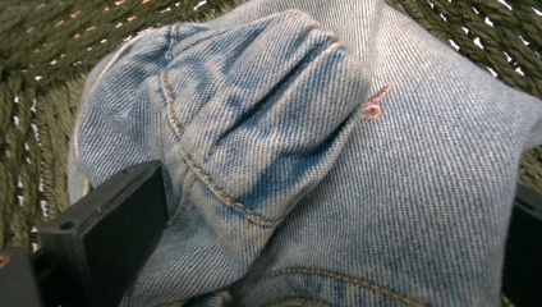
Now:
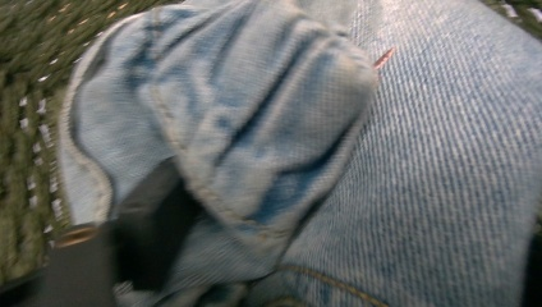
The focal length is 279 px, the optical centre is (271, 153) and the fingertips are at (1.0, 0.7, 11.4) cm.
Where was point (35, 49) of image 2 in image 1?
[36, 49]
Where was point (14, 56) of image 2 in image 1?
[13, 54]
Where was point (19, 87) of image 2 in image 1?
[14, 84]
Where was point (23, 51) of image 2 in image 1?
[24, 50]
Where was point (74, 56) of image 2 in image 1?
[75, 59]
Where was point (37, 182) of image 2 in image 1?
[26, 181]
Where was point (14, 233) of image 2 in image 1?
[2, 232]
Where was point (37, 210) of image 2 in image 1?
[24, 210]
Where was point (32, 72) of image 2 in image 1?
[29, 70]
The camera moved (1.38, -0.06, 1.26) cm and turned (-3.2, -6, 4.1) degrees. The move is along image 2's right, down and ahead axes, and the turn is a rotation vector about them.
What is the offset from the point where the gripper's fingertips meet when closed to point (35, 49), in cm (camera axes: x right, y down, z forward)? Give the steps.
Match in image 1: (36, 49)
Lens distortion: small
Corrected for the turn = (36, 49) rotated by (3.2, 6, -4.1) degrees = (71, 55)
Disparity in x = 71 − 35 = 36 px
Pixels from centre = 71 − 271 = -200 px
Depth = (focal length × move right − pixels from centre × move ahead) ÷ disparity = (279 × 1.38 − (-200) × 1.26) ÷ 36 = (385.02 − (-252)) ÷ 36 = 637.02 ÷ 36 = 17.7 cm
Right of the camera ≈ -15.2 cm
Down from the camera ≈ -6.7 cm
From the fingertips = (right, down, depth) − fingertips = (-15.2, -6.7, 17.7) − (1.0, 0.7, 11.4) = (-16.2, -7.4, 6.3) cm
Between the fingers? no
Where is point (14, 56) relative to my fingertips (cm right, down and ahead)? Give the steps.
Match in image 1: (13, 54)
Lens distortion: small
Corrected for the turn = (13, 54) rotated by (3.2, 6, -4.1) degrees = (52, 62)
Disparity in x = 52 − 14 = 38 px
Pixels from centre = 52 − 271 = -219 px
Depth = (focal length × move right − pixels from centre × move ahead) ÷ disparity = (279 × 1.38 − (-219) × 1.26) ÷ 38 = (385.02 − (-275.94)) ÷ 38 = 660.96 ÷ 38 = 17.4 cm
Right of the camera ≈ -16.2 cm
Down from the camera ≈ -6.1 cm
From the fingertips = (right, down, depth) − fingertips = (-16.2, -6.1, 17.4) − (1.0, 0.7, 11.4) = (-17.2, -6.8, 6.0) cm
Between the fingers? no
